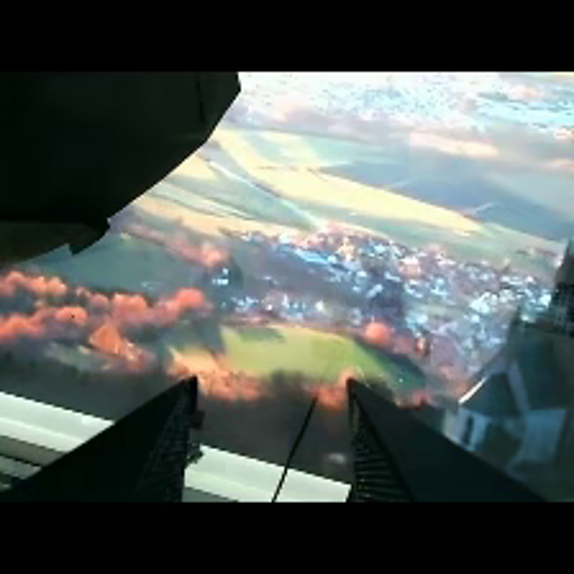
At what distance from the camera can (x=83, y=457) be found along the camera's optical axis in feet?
0.376

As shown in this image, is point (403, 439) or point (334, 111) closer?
point (403, 439)

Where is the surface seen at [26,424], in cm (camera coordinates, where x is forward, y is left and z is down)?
(44.7, 16.9, 8.0)

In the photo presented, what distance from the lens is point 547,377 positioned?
387mm

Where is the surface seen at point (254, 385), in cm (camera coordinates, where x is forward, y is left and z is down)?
(41.7, -0.4, 4.8)

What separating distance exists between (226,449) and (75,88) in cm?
27.9

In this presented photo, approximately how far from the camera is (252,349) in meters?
0.416

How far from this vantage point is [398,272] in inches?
15.89

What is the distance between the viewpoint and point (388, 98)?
1.322ft

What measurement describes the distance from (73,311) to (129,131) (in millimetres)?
137

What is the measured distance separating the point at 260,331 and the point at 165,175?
13.3 centimetres

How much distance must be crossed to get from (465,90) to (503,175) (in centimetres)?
6.3

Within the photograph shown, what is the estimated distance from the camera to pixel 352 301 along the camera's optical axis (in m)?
0.408

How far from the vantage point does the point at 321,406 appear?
41.1 cm

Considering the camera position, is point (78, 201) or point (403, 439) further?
point (78, 201)

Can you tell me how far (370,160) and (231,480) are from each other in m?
0.247

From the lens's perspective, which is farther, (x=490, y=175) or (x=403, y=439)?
(x=490, y=175)

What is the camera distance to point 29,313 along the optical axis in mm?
440

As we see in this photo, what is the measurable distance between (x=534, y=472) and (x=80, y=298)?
0.336 m

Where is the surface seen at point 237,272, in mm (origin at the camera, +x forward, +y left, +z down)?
(417, 9, -32)

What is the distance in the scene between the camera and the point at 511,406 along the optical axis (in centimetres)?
39.1
